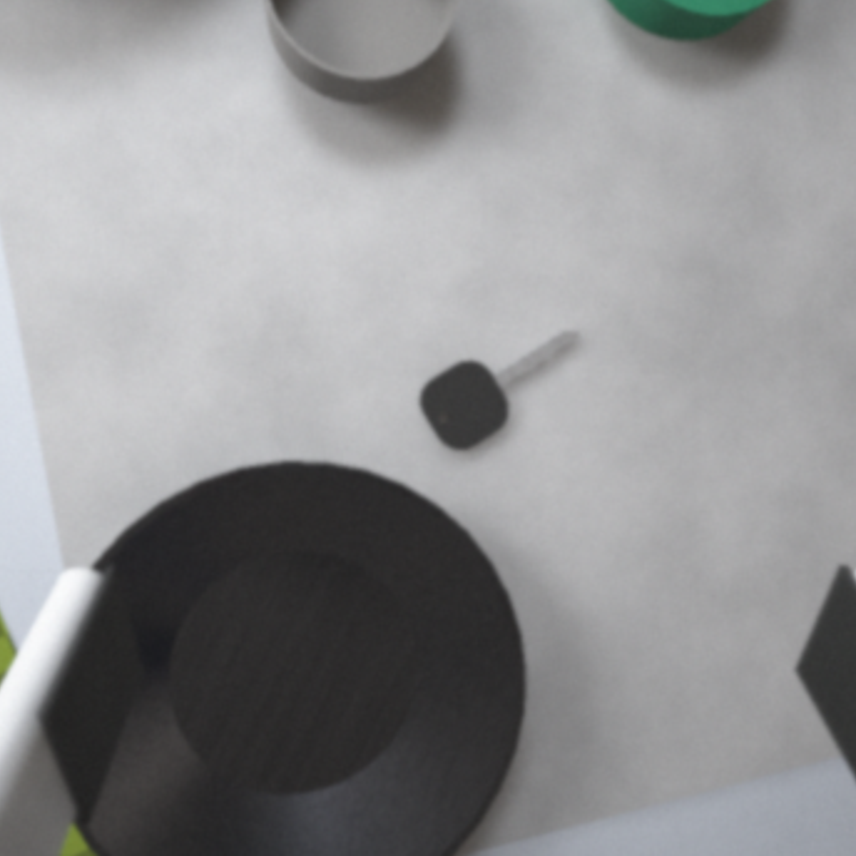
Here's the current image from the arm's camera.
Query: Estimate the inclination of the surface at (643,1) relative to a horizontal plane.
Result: roughly 89 deg
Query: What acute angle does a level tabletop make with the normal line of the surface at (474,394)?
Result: roughly 90 deg
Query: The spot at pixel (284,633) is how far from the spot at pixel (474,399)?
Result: roughly 9.6 centimeters
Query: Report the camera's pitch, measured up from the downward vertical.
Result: roughly 12 deg
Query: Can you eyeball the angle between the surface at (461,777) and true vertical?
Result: roughly 58 deg
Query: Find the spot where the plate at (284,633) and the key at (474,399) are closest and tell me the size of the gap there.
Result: roughly 2.4 centimeters
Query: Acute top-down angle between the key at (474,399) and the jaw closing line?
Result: roughly 31 deg
